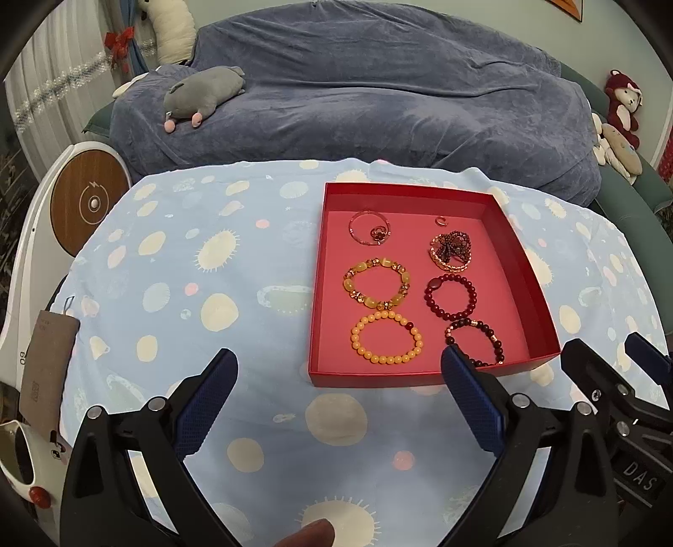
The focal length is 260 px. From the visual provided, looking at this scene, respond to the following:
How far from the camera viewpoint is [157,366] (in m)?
0.218

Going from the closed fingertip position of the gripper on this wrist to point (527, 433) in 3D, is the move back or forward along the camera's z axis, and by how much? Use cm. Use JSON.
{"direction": "back", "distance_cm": 8.3}

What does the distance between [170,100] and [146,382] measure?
1.022 m

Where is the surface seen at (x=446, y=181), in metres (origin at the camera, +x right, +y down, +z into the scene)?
(0.193, -0.162, 0.408)

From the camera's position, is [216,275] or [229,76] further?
[229,76]

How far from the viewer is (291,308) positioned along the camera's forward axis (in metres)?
0.263

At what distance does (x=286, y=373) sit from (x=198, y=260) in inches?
7.53

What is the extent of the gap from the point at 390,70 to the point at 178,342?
4.060 ft

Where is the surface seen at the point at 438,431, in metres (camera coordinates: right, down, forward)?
(0.090, 0.140, 0.186)

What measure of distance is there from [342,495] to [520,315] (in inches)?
10.49

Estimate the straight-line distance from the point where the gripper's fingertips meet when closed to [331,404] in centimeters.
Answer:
11.0

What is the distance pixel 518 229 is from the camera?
1.051 feet

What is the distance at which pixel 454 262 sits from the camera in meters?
0.299

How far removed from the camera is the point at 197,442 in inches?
2.57

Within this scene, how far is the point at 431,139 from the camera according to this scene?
2.421ft

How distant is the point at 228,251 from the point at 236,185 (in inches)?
6.08

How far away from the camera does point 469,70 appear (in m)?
0.814

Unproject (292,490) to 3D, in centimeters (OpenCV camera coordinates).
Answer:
(-3.7, 18.1, 15.8)

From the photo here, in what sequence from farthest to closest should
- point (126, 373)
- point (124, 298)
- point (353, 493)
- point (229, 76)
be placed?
point (229, 76)
point (124, 298)
point (126, 373)
point (353, 493)

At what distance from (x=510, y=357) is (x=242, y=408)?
274mm

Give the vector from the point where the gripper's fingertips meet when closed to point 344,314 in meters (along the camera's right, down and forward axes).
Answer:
(0.008, 0.007, 0.128)

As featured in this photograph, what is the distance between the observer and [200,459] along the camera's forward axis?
0.167 metres

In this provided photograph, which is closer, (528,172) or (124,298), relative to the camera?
(124,298)

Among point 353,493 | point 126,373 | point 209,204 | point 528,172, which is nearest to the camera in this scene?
point 353,493

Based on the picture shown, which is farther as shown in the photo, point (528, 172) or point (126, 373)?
point (528, 172)

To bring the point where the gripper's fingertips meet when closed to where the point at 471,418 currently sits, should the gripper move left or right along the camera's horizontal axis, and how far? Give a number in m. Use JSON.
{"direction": "right", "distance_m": 0.049}

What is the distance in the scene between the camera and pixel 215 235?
33.0 centimetres
